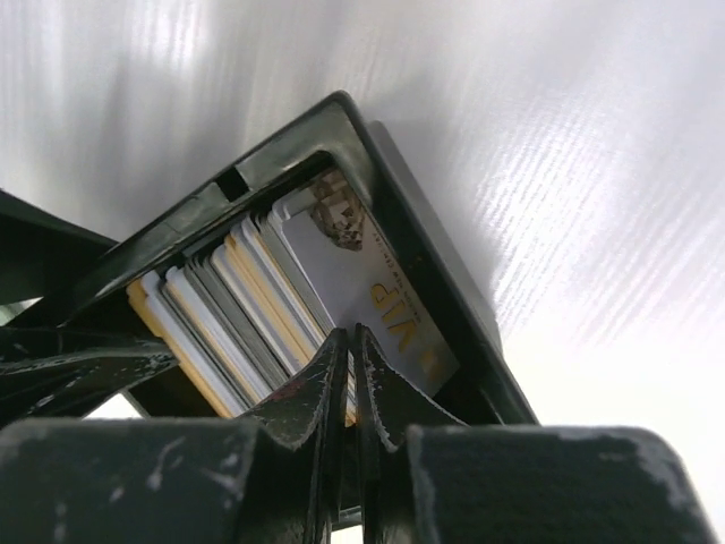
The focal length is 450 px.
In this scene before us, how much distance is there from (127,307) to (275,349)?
2.20 inches

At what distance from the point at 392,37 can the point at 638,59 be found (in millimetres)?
84

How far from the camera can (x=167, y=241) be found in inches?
5.34

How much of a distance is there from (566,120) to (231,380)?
0.514 ft

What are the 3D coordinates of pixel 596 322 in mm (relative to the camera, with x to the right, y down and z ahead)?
(100, 20, 188)

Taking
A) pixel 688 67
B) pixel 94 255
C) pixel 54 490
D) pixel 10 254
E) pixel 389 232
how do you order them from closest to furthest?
pixel 54 490
pixel 389 232
pixel 688 67
pixel 10 254
pixel 94 255

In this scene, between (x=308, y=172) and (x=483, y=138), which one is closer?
(x=308, y=172)

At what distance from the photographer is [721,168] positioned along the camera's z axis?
15.6 cm

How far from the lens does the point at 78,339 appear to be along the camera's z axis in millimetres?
143

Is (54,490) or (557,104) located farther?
(557,104)

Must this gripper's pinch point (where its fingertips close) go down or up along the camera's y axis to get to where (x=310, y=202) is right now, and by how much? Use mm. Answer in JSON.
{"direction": "up", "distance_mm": 43}

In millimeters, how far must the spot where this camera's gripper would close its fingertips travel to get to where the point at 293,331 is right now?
22

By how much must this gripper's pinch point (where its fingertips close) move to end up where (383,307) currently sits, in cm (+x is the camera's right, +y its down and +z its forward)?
(1.1, -0.9, 0.3)

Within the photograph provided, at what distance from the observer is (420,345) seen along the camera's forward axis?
153 mm

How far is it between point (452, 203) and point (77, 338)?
143 mm

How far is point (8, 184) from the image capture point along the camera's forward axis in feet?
0.71

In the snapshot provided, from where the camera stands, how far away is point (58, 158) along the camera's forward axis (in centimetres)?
20.7

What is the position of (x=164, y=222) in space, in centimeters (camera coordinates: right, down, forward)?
(-6.0, -1.6, 13.3)

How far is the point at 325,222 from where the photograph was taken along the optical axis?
0.14 meters

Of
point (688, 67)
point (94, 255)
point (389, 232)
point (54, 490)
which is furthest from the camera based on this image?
point (94, 255)

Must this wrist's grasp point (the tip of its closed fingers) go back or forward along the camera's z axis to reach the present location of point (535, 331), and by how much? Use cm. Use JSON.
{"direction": "forward", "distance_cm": 4.7}

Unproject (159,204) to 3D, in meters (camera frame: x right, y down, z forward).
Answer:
(-0.095, -0.033, 0.206)

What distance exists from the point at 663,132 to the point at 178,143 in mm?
190

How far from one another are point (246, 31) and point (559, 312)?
0.558ft

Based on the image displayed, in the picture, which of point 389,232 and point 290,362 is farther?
point 290,362

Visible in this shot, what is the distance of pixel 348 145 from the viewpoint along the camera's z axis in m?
0.12

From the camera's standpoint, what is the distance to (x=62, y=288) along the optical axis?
0.14 m
